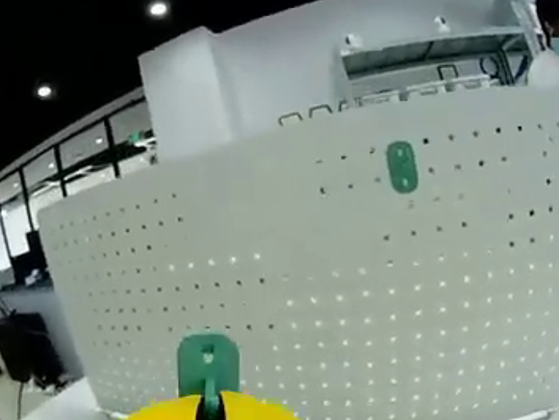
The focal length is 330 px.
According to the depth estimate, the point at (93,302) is 403 mm from the camera.
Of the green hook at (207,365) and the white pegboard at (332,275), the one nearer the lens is the green hook.
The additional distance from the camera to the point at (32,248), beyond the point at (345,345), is 1940 mm.
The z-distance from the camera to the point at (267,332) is 339 mm.
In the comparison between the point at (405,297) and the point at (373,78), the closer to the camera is the point at (405,297).
